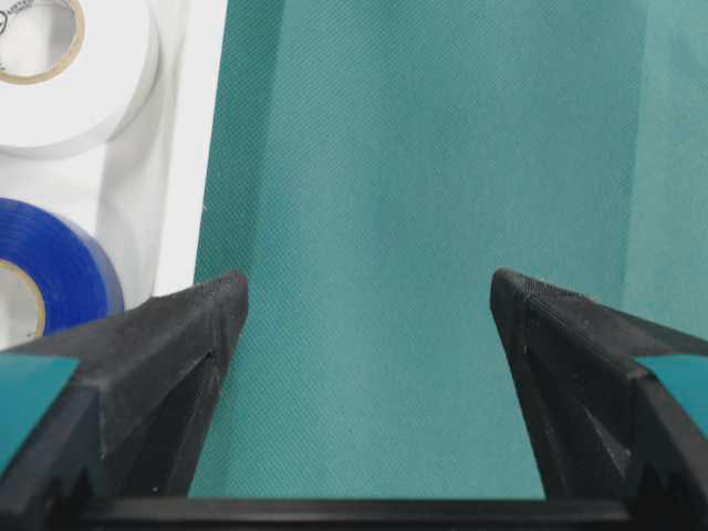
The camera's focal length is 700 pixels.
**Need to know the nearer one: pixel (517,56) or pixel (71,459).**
pixel (71,459)

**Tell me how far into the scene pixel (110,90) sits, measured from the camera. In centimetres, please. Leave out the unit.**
22.2

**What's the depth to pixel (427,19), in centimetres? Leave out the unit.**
25.1

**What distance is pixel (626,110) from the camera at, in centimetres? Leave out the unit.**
25.2

